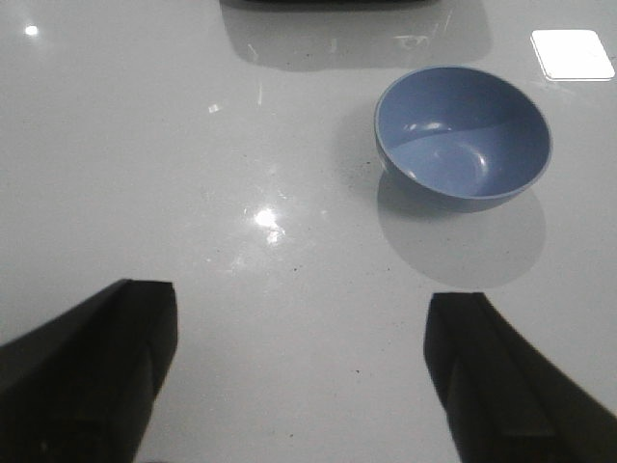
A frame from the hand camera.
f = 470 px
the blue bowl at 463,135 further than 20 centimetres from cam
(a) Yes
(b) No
(a)
